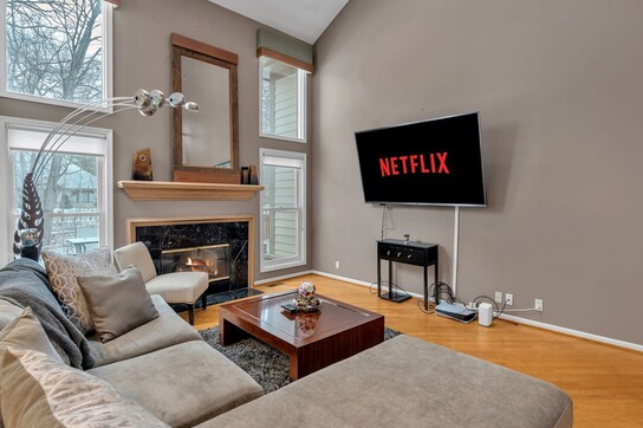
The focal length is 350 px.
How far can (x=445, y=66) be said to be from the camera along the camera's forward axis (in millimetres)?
4019

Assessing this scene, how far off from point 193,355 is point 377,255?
117 inches

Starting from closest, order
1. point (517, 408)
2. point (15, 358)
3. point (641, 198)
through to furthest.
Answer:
point (15, 358)
point (517, 408)
point (641, 198)

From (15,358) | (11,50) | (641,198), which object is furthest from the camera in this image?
(11,50)

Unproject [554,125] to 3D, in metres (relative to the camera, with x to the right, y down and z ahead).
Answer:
(2.21, -0.83, 3.22)

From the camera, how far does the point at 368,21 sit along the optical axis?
189 inches

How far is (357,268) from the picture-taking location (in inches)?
199

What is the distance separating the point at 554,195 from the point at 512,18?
6.03 feet

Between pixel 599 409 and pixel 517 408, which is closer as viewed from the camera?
pixel 517 408

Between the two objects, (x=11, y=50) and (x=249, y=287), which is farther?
(x=249, y=287)

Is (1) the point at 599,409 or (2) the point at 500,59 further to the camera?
(2) the point at 500,59

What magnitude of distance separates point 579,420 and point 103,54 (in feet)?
16.5

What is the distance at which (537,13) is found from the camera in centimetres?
330

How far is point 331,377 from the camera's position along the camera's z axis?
1.56 meters

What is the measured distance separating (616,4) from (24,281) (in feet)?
15.1

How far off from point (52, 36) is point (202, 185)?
6.38ft

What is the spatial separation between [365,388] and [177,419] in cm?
73

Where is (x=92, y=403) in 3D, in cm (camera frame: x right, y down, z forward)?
(-46, 38, 74)

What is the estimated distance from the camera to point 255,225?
16.4 ft

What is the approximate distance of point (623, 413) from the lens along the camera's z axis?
6.72ft

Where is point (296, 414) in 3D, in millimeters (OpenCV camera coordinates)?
(-89, 724, 1297)

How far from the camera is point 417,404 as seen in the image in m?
1.35

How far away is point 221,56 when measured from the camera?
4557 millimetres
